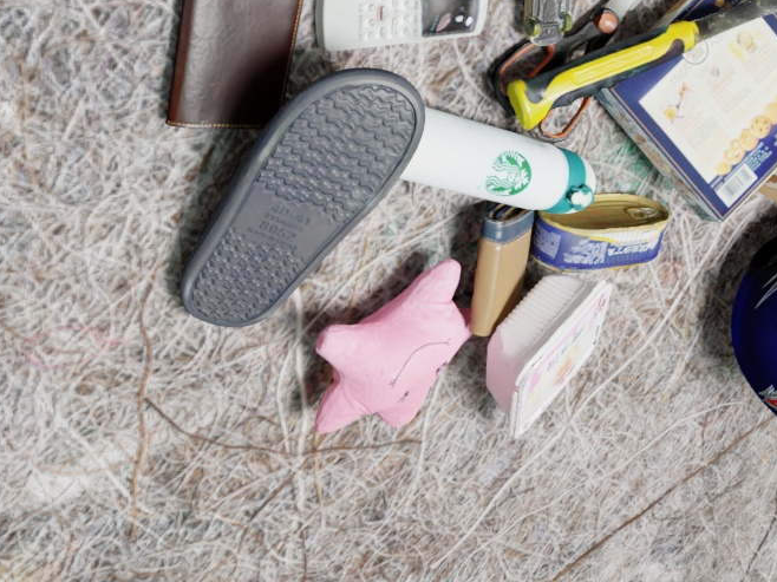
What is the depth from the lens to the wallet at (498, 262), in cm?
101.4
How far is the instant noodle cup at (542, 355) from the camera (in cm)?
104.6
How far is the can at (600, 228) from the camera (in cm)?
106.4
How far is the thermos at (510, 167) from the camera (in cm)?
95.8
